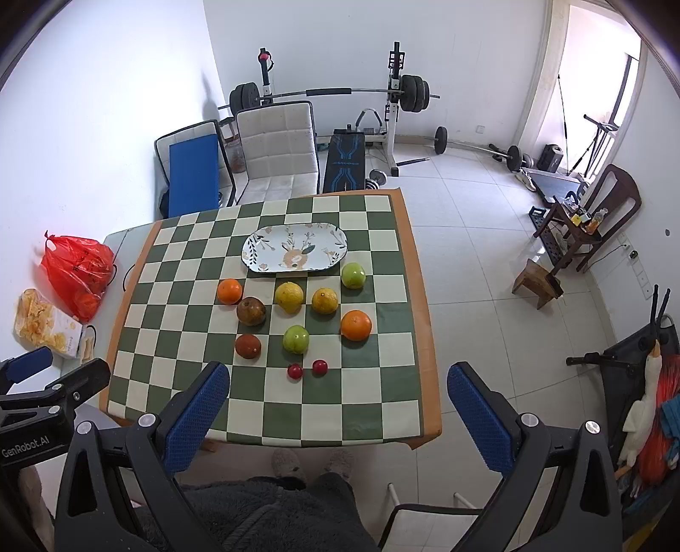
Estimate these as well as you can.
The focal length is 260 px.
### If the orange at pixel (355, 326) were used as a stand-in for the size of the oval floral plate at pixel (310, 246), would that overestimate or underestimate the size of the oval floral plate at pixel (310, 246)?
Underestimate.

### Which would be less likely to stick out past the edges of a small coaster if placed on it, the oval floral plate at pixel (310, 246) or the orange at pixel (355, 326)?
The orange.

